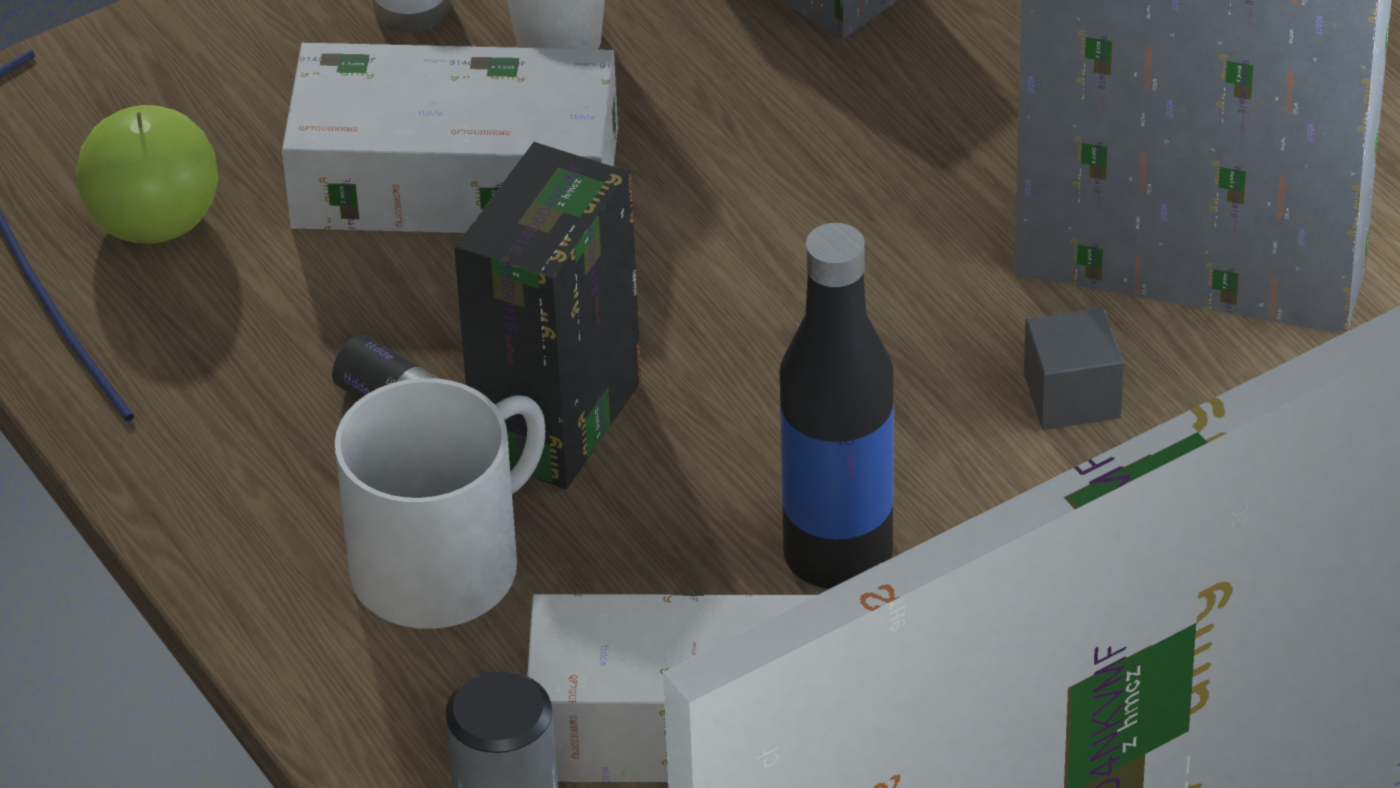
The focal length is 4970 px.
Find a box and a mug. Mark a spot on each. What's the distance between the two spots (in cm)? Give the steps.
Box: pixel (553, 303), depth ≈ 265.0 cm
Mug: pixel (432, 499), depth ≈ 261.3 cm
Gap in the image plane ≈ 12.1 cm
Depth gap = 265.0 − 261.3 = 3.7 cm
Total distance = √(gap in the image plane² + depth gap²) = √(12.1² + 3.7²) = 12.7 cm
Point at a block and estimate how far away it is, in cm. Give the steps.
Position in the image: (1073, 368)
Edge pixels: (1065, 313), (1082, 423)
Size in pixels = √((1082 − 1065)² + (423 − 313)²) = 111 px
Real size ≈ 6.2 cm
Depth = focal length × real size ÷ size in pixels = 4970 × 6.2 ÷ 111 = 277.6 cm
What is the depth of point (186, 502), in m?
2.754
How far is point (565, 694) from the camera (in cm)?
256.3
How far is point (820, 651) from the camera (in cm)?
203.8
